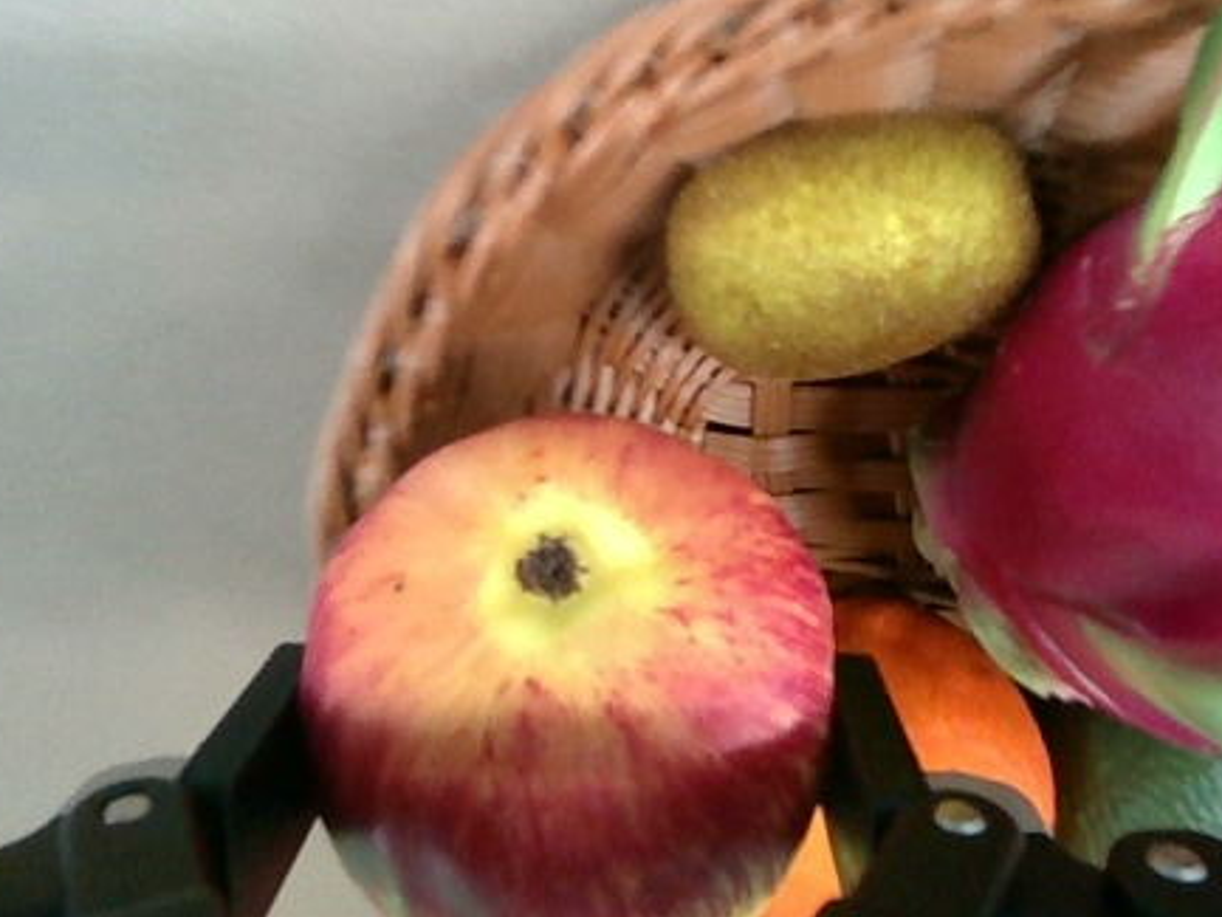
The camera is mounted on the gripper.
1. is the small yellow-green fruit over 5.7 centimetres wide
no
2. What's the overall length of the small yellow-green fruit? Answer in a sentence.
My estimate is 6.5 centimetres.
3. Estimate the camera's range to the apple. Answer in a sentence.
The depth is 11.8 centimetres.
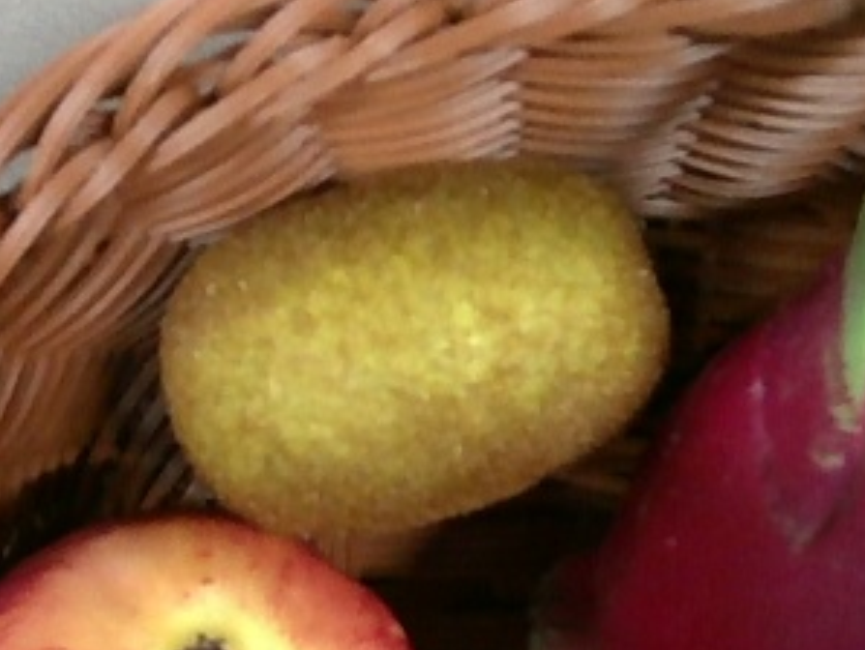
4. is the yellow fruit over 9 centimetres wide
no
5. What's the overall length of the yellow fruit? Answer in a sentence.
My estimate is 6.3 centimetres.
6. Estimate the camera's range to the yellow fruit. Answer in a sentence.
The depth is 13.0 centimetres.
